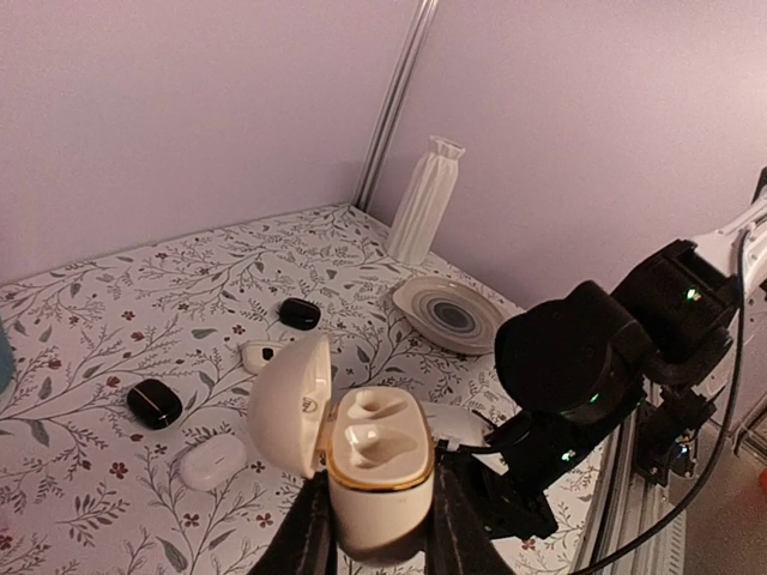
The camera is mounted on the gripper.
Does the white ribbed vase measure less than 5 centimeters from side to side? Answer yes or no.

no

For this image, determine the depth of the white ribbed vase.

71.0 centimeters

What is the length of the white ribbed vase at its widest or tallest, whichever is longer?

24.1 centimeters

